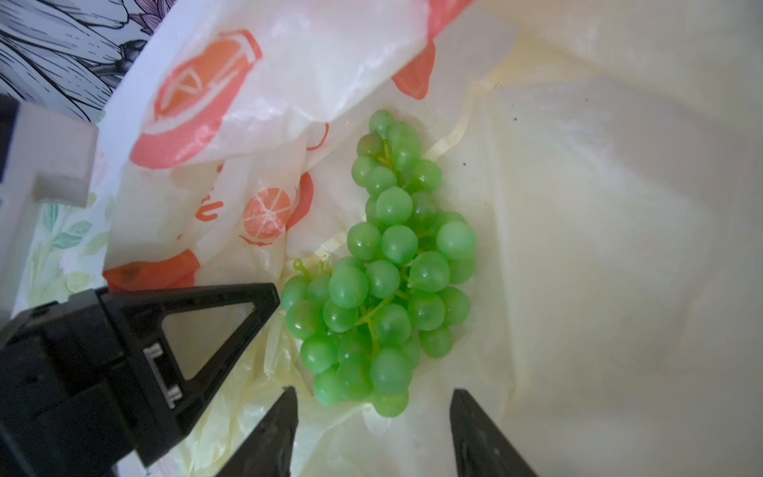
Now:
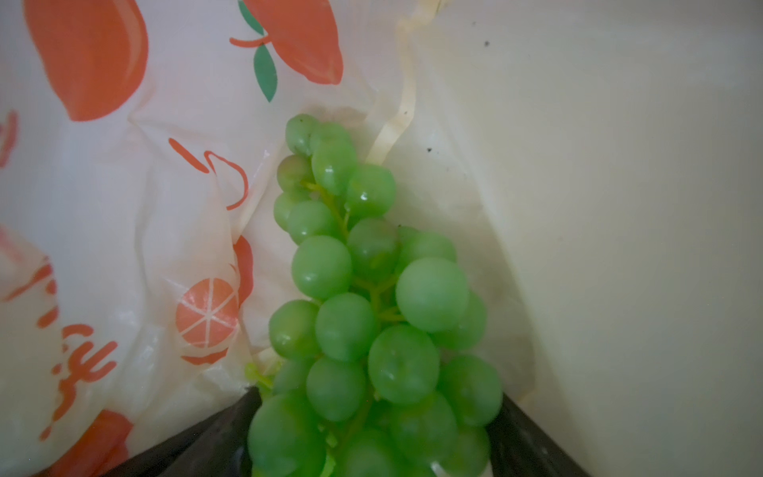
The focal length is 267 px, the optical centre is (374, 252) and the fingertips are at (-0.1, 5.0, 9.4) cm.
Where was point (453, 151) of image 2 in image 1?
[482, 171]
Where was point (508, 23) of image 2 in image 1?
[534, 111]
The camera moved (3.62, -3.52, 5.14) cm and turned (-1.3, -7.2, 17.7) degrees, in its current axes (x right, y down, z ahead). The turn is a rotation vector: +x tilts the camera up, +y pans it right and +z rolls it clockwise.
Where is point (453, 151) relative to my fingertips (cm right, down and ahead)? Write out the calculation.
Same point in image 1: (482, 171)
Lens distortion: small
With the camera's turn undone = (482, 171) rotated by (1.3, 7.2, -17.7) degrees = (490, 123)
Disparity in x = 490 − 453 = 37 px
Pixels from centre = 490 − 374 = 116 px
Depth = (focal length × move right − pixels from centre × move ahead) / disparity = (267 × 3.62 − 116 × 5.14) / 37 = (966.54 − 596.24) / 37 = 370.3 / 37 = 10.0 cm
Right of the camera ≈ 3.0 cm
Down from the camera ≈ -3.6 cm
Offset = (right, down, depth) − fingertips = (3.0, -3.6, 10.0) − (-0.1, 5.0, 9.4) = (3.1, -8.6, 0.6) cm
Between the fingers? no
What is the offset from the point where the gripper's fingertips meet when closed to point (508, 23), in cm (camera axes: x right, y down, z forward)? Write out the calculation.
Same point in image 1: (534, 111)
Lens distortion: small
With the camera's turn undone = (534, 111) rotated by (1.3, 7.2, -17.7) degrees = (527, 40)
Disparity in x = 527 − 508 = 19 px
Pixels from centre = 527 − 374 = 153 px
Depth = (focal length × move right − pixels from centre × move ahead) / disparity = (267 × 3.62 − 153 × 5.14) / 19 = (966.54 − 786.42) / 19 = 180.12 / 19 = 9.5 cm
Right of the camera ≈ 4.8 cm
Down from the camera ≈ -7.7 cm
Offset = (right, down, depth) − fingertips = (4.8, -7.7, 9.5) − (-0.1, 5.0, 9.4) = (4.9, -12.7, 0.1) cm
Between the fingers? no
